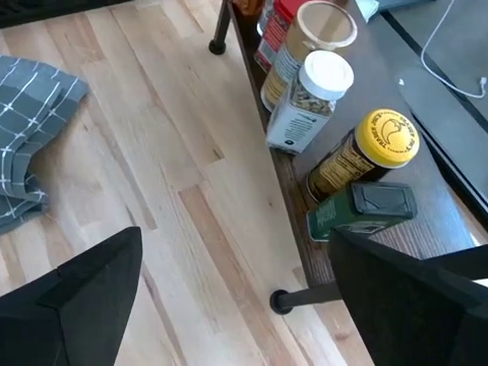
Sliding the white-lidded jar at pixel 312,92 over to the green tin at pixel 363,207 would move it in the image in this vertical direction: down.
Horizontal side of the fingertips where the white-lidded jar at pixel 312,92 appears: right
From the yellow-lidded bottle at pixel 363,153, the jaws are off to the left as seen in the photo.
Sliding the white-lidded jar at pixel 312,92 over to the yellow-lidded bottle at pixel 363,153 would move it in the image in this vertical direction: down.
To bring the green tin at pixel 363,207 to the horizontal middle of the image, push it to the left.
